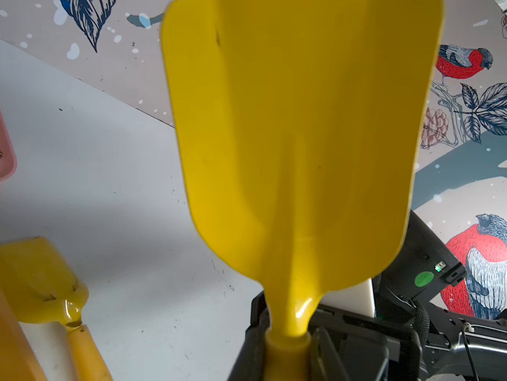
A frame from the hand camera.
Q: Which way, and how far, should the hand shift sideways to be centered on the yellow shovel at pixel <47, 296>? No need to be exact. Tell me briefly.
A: 9 inches to the left or so.
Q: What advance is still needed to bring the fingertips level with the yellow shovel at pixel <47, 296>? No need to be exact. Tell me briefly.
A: Roughly 4 inches ahead of the tips.
